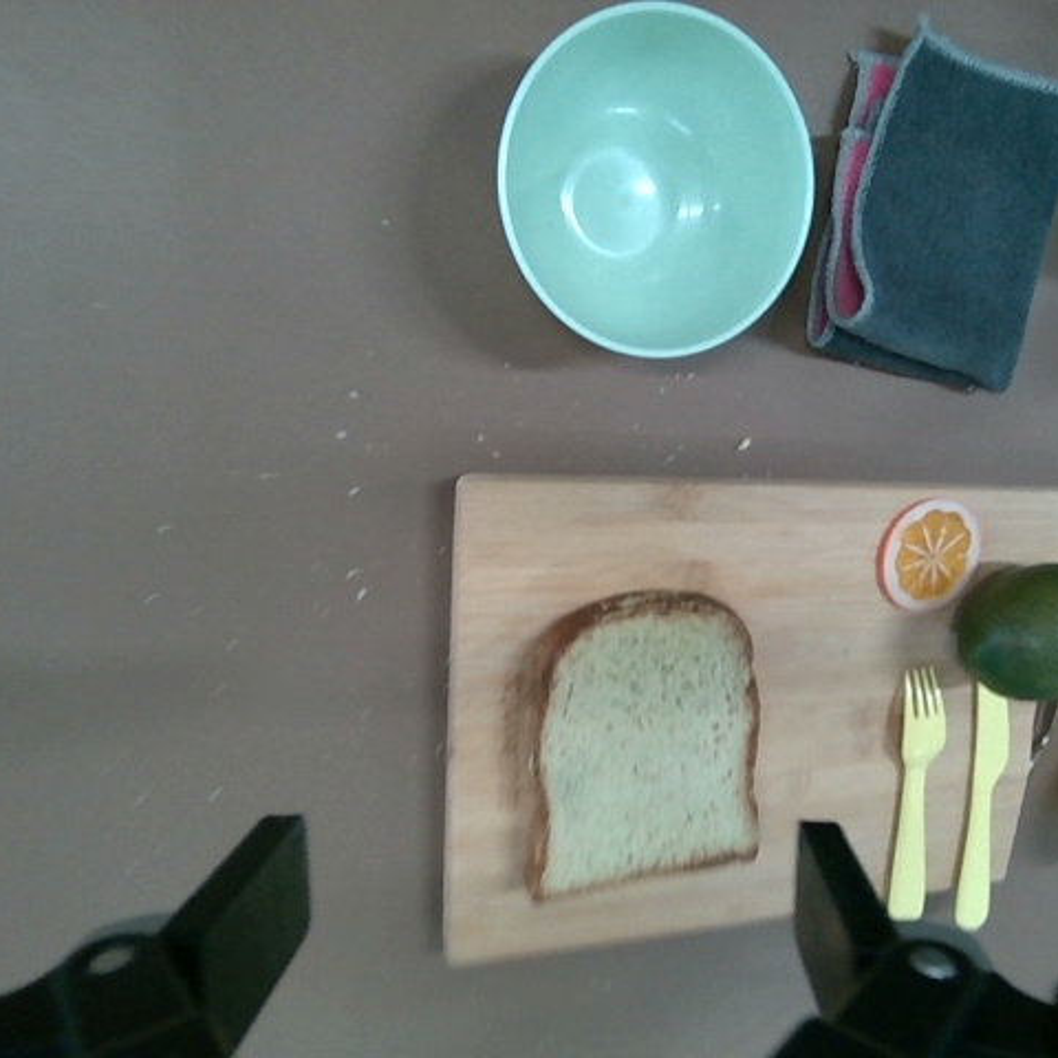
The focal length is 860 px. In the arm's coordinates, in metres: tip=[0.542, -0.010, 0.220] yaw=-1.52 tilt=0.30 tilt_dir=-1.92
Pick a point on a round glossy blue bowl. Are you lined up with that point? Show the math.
Round glossy blue bowl: at (657, 144)
Where the gripper would land: (444, 556)
Offset right in the image ~ 0.091 m
Offset up in the image ~ 0.168 m
Image right, in the arm's axes = (cos(yaw), sin(yaw)) = (cos(-1.52), sin(-1.52)) = (0.051, -0.999)
Image up, in the arm's axes = (-sin(yaw), cos(yaw)) = (0.999, 0.051)
Move = offset right * image right + offset up * image up = 0.091 * (0.051, -0.999) + 0.168 * (0.999, 0.051) = (0.172, -0.082) m
Goal = tip + move = (0.542, -0.010) + (0.172, -0.082) = (0.714, -0.092) m
Length of the move = sqrt(0.172**2 + (-0.082)**2) = 0.191 m
Lined up (within 0.02 m)? 0.191 >= 0.02, so no
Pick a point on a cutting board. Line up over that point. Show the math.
Cutting board: at (545, 545)
Where the gripper would land: (444, 556)
Offset right in the image ~ 0.043 m
Offset up in the image ~ 0.005 m
Image right, in the arm's axes = (cos(yaw), sin(yaw)) = (cos(-1.52), sin(-1.52)) = (0.051, -0.999)
Image up, in the arm's axes = (-sin(yaw), cos(yaw)) = (0.999, 0.051)
Move = offset right * image right + offset up * image up = 0.043 * (0.051, -0.999) + 0.005 * (0.999, 0.051) = (0.007, -0.043) m
Goal = tip + move = (0.542, -0.010) + (0.007, -0.043) = (0.549, -0.053) m
Length of the move = sqrt(0.007**2 + (-0.043)**2) = 0.044 m
Lined up already (within 0.02 m)? 0.044 >= 0.02, so no
